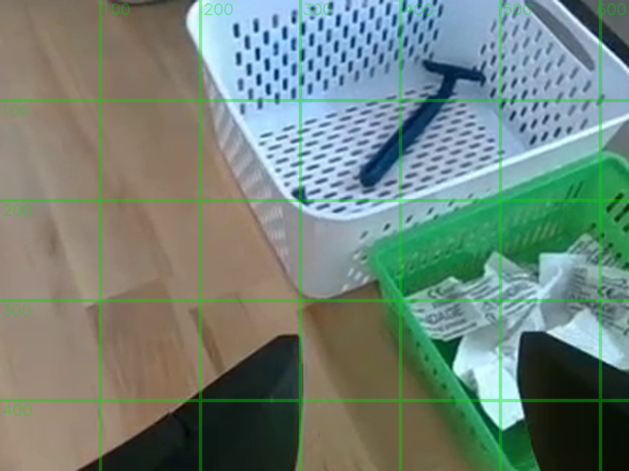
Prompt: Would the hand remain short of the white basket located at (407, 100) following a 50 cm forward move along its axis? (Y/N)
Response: N.

